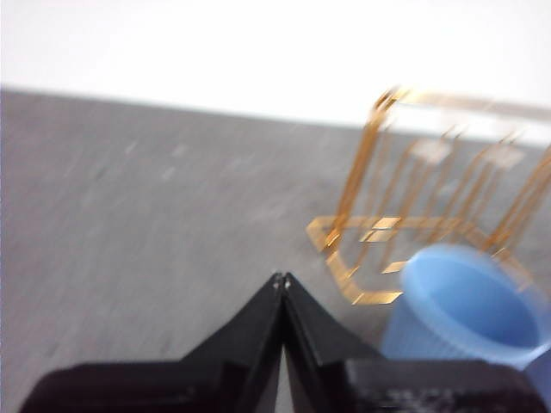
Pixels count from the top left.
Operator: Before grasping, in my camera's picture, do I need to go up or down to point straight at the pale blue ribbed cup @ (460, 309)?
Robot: Down, as the camera sees it.
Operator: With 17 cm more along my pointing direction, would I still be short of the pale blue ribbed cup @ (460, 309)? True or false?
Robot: false
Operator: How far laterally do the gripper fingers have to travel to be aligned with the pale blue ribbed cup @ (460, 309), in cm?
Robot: From here, 12.4 cm to the right.
